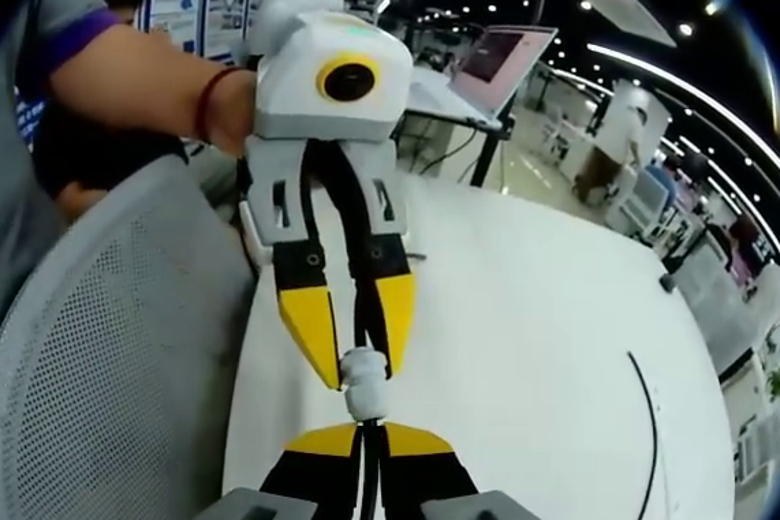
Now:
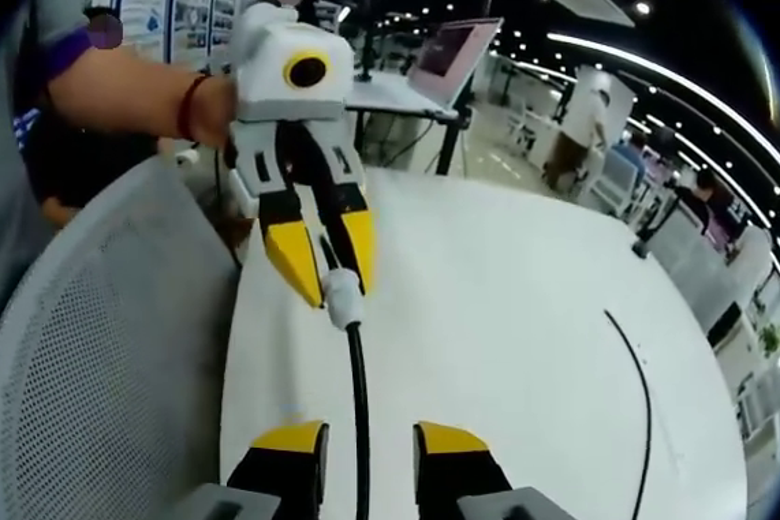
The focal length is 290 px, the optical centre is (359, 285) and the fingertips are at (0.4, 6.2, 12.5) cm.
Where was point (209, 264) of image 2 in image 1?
[223, 264]
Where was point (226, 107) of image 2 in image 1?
[245, 113]
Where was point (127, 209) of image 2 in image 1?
[134, 214]
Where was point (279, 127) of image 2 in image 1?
[308, 148]
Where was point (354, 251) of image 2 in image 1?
[385, 327]
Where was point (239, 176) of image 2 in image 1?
[251, 214]
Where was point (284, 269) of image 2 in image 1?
[298, 339]
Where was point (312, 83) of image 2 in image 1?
[353, 98]
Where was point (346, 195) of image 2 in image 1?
[384, 252]
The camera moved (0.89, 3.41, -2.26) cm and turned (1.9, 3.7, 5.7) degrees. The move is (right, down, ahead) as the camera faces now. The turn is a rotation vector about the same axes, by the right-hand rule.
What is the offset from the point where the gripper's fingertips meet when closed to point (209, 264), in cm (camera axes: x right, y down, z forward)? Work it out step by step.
Same point in image 1: (223, 264)
Lens distortion: too large to triangulate
Estimated depth ~ 28.8 cm
Right of the camera ~ -16.4 cm
Down from the camera ~ -2.4 cm
Offset = (right, down, depth) - fingertips = (-16.4, -2.4, 28.8) - (0.4, 6.2, 12.5) = (-16.8, -8.6, 16.3) cm
Between the fingers? no
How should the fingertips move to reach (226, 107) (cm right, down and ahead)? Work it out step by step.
Same point in image 1: (245, 113)
Lens distortion: too large to triangulate
Estimated depth ~ 17.1 cm
Right of the camera ~ -10.0 cm
Down from the camera ~ -13.5 cm
Offset = (right, down, depth) - fingertips = (-10.0, -13.5, 17.1) - (0.4, 6.2, 12.5) = (-10.4, -19.7, 4.6) cm
Between the fingers? no
